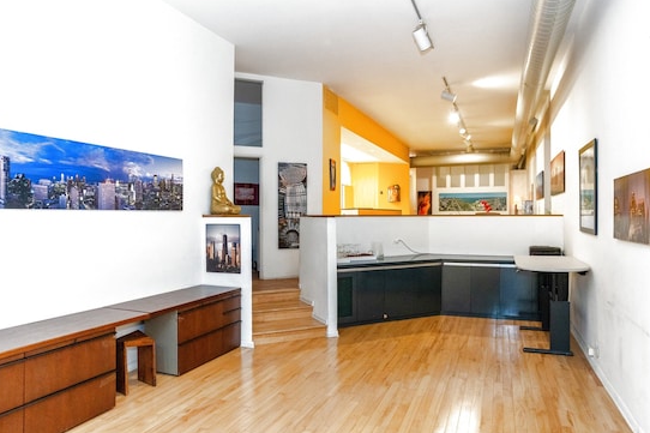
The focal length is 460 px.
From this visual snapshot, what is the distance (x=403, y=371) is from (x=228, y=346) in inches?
74.9

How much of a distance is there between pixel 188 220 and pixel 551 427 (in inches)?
157

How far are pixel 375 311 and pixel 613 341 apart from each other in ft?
10.1

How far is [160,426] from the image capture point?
330 cm

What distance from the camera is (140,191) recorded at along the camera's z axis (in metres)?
4.56

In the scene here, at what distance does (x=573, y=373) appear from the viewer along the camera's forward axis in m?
4.29

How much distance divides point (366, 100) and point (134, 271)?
585 centimetres

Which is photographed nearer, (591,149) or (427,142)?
(591,149)

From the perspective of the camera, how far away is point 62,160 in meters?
3.76

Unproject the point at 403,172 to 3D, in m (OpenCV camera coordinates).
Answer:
(2.49, -1.41, 14.62)

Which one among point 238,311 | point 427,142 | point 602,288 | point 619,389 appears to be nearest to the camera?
point 619,389

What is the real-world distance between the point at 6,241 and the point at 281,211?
4425 millimetres

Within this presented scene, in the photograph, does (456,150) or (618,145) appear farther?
(456,150)

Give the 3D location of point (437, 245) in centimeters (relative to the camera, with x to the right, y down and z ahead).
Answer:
(183, 47, 751)

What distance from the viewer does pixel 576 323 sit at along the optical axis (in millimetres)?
5591

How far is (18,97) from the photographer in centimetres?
343

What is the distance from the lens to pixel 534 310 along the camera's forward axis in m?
6.44

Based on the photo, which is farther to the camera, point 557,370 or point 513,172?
point 513,172

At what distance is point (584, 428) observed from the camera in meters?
3.17

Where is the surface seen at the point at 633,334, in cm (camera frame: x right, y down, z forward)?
(215, 82, 319)

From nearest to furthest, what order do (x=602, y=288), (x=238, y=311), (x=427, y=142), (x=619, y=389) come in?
(x=619, y=389), (x=602, y=288), (x=238, y=311), (x=427, y=142)

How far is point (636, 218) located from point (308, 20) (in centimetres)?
390

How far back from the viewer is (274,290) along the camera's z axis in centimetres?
628
